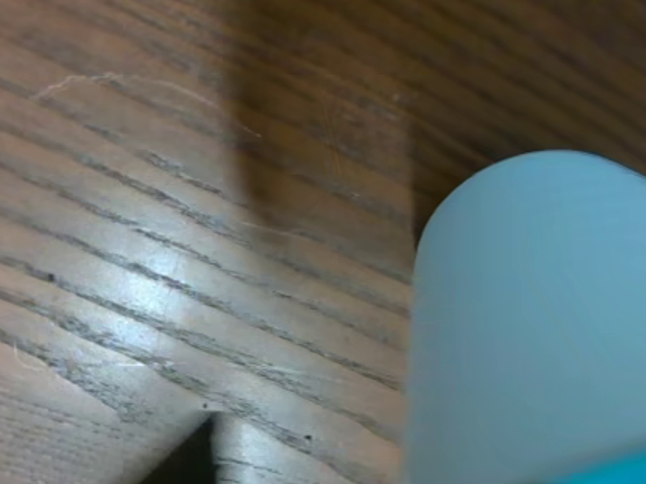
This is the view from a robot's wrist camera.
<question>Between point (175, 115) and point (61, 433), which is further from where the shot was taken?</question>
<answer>Point (61, 433).</answer>
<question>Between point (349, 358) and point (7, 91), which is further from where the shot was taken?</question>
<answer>Point (349, 358).</answer>
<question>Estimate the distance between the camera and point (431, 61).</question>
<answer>11.7 cm.</answer>
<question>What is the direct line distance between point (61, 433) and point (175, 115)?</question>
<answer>9.7 cm.</answer>
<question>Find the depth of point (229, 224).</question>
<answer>12.6 cm.</answer>
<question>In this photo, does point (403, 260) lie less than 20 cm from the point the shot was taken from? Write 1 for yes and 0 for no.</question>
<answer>1</answer>
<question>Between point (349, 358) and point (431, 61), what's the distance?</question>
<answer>8.1 cm.</answer>
